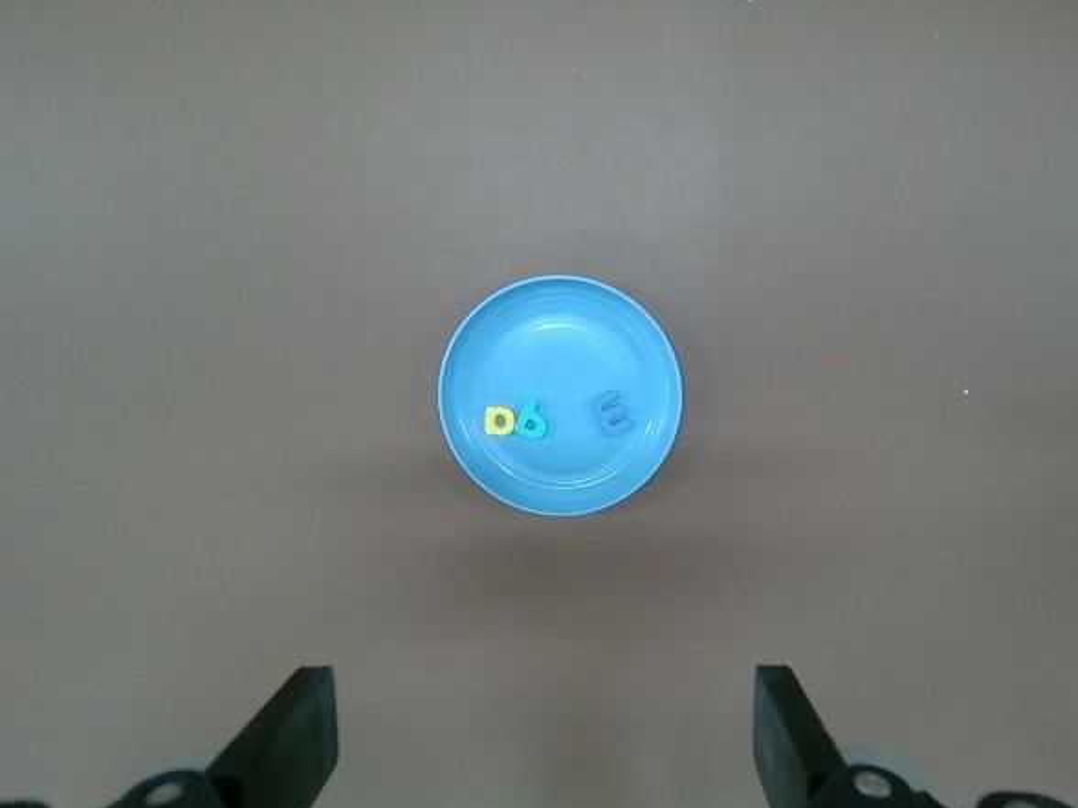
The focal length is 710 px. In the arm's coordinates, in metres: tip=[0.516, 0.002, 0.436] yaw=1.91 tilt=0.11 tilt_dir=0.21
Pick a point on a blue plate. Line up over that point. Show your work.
Blue plate: pixel (560, 372)
Spot straight below the gripper: (587, 384)
Offset right in the image ≈ -0.022 m
Offset up in the image ≈ 0.010 m
Image right, in the arm's axes = (cos(yaw), sin(yaw)) = (cos(1.91), sin(1.91)) = (-0.333, 0.943)
Image up, in the arm's axes = (-sin(yaw), cos(yaw)) = (-0.943, -0.333)
Move = offset right * image right + offset up * image up = -0.022 * (-0.333, 0.943) + 0.010 * (-0.943, -0.333) = (-0.002, -0.024) m
Target = tip + move = (0.516, 0.002) + (-0.002, -0.024) = (0.514, -0.022) m
Length of the move = sqrt((-0.002)^2 + (-0.024)^2) = 0.024 m
Lined up already (within 0.02 m)? 0.024 >= 0.02, so no
